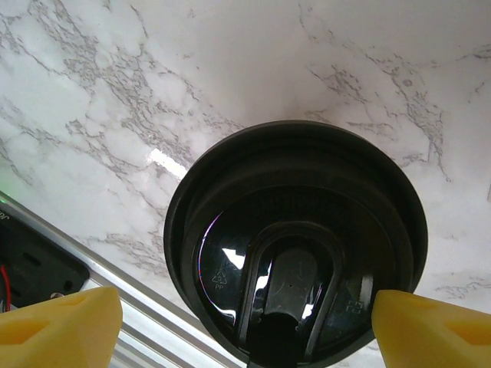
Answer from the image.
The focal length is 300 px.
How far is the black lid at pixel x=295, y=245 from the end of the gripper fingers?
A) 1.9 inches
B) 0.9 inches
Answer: B
